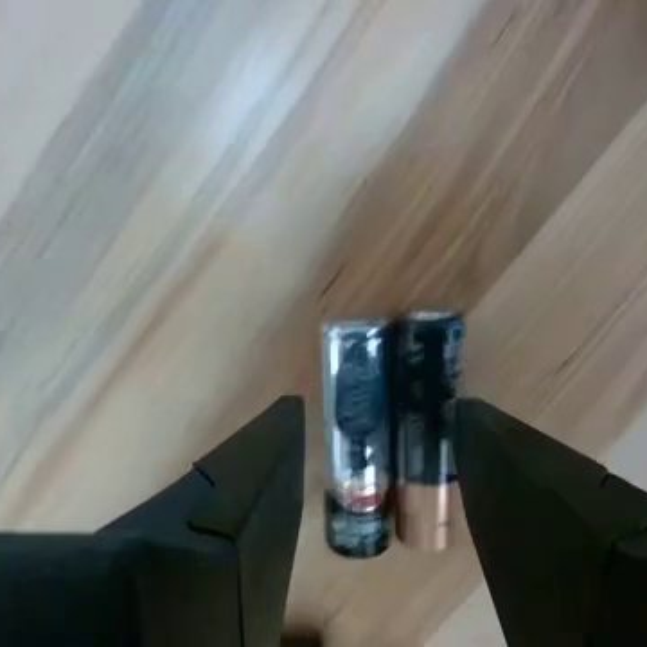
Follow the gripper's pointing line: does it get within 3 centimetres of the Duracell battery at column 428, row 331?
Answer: Yes
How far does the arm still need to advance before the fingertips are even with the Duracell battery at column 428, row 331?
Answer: 0.010 metres
